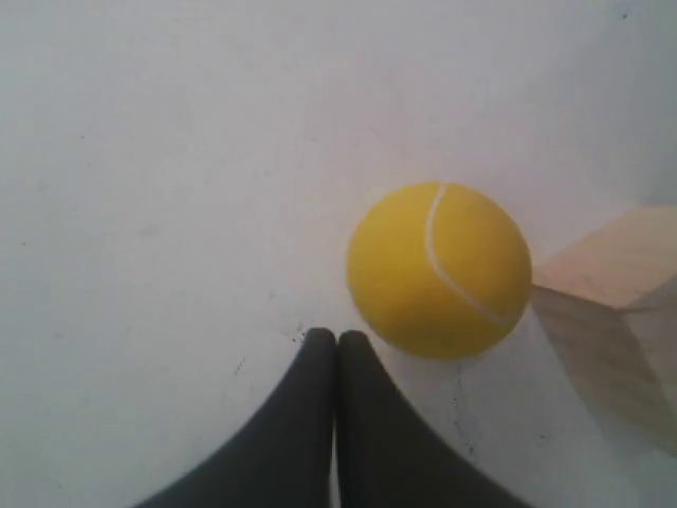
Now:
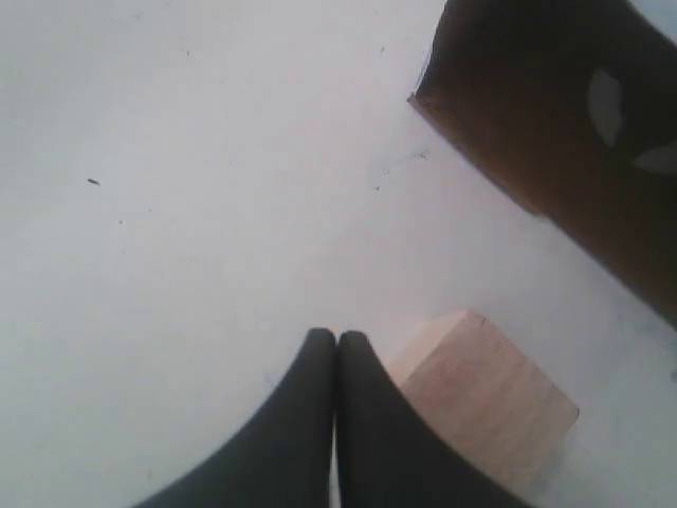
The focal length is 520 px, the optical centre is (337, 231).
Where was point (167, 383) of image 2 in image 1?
[311, 193]
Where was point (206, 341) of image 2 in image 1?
[367, 155]
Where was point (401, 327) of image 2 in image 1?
[601, 203]
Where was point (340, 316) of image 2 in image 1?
[533, 170]
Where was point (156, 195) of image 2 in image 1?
out of view
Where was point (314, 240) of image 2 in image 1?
[529, 61]
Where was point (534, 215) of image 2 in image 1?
out of view
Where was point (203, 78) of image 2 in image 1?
out of view
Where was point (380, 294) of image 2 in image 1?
[589, 156]
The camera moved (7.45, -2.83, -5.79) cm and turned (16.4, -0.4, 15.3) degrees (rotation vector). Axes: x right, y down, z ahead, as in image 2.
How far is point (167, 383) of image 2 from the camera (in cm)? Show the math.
In image 1: (311, 193)
Lens distortion: small
Without the rotation = (311, 193) rotated by (-16.4, 0.4, -15.3) degrees = (325, 350)
Disparity in x = 325 - 167 = 158 px
Pixels from centre = 325 - 337 = -12 px
Depth = (focal length * move right - pixels from centre * move ahead) / disparity = (520 * 7.45 - (-12) * (-5.79)) / 158 = (3874 - 69.48) / 158 = 3804.52 / 158 = 24.1 cm
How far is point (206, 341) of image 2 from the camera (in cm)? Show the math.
In image 1: (367, 155)
Lens distortion: small
Without the rotation = (367, 155) rotated by (-16.4, 0.4, -15.3) degrees = (369, 297)
Disparity in x = 369 - 206 = 163 px
Pixels from centre = 369 - 337 = 32 px
Depth = (focal length * move right - pixels from centre * move ahead) / disparity = (520 * 7.45 - 32 * (-5.79)) / 163 = (3874 - (-185.28)) / 163 = 4059.28 / 163 = 24.9 cm
